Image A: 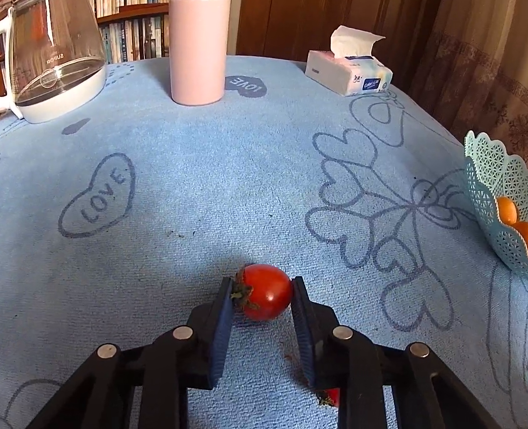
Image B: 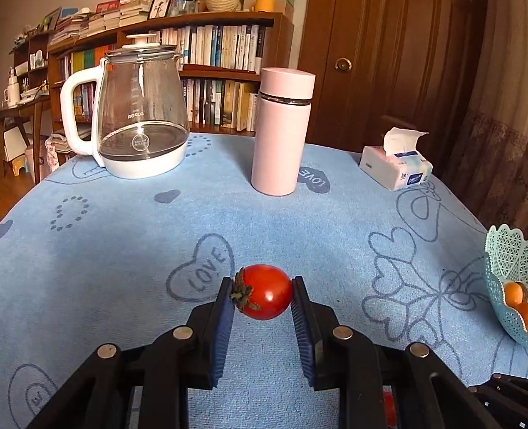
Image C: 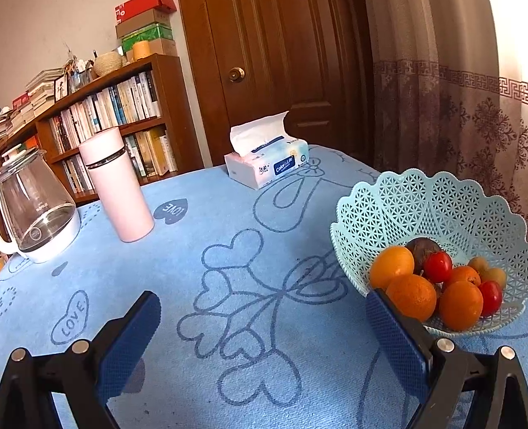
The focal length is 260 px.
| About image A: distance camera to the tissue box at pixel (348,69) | 30.4 cm |
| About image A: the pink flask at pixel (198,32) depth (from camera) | 19.6 cm |
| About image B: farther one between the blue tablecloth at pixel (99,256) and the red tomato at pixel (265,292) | The blue tablecloth |
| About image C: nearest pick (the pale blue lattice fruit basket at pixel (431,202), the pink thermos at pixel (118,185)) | The pale blue lattice fruit basket |
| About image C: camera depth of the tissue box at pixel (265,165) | 40.4 cm |
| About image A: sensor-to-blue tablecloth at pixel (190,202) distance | 16.5 cm |
